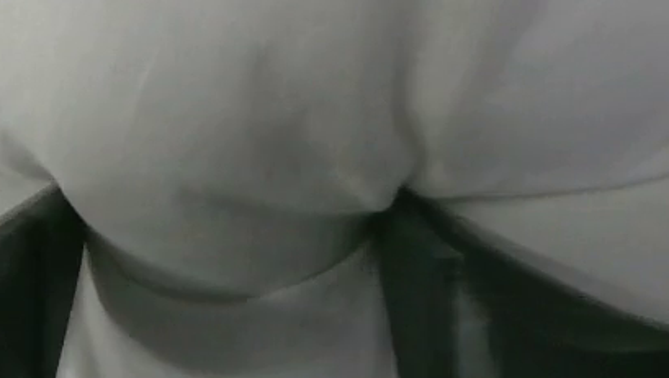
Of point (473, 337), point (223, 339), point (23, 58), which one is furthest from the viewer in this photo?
point (223, 339)

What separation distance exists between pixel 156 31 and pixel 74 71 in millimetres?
16

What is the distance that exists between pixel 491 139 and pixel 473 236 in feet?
0.049

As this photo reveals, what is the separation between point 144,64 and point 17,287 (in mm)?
38

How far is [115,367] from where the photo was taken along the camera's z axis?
13.8cm

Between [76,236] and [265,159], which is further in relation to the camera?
[76,236]

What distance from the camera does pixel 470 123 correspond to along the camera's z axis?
0.110 m

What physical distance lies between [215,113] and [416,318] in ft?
0.146

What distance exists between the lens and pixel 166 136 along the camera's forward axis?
0.110m

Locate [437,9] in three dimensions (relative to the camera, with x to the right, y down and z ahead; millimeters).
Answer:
(14, -25, 100)

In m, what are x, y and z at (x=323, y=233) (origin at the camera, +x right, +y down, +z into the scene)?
(-0.002, 0.007, 0.124)

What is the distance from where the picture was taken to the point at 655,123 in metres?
0.110

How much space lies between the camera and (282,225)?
12.1 cm

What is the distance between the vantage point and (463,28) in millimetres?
101

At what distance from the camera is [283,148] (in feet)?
0.365

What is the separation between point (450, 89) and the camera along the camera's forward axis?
106mm

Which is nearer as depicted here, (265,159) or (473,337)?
(473,337)

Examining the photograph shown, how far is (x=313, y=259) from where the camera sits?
12.7 centimetres

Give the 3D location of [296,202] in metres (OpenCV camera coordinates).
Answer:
(-0.006, 0.002, 0.118)

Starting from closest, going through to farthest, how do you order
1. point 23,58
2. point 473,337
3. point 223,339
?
point 473,337, point 23,58, point 223,339
